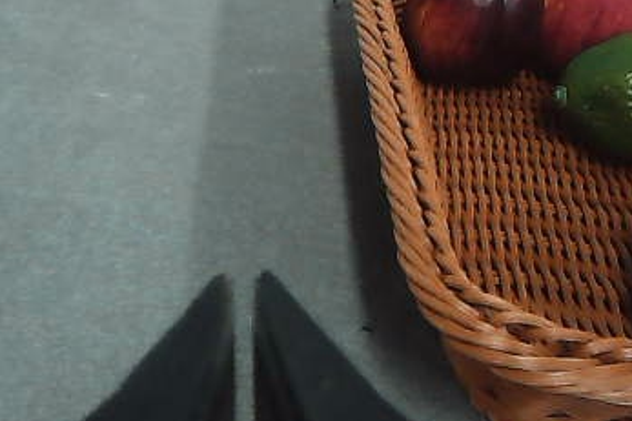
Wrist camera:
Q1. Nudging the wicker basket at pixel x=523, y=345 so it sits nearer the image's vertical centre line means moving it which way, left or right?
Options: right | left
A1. left

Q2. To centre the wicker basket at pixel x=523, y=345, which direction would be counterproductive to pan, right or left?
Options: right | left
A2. left

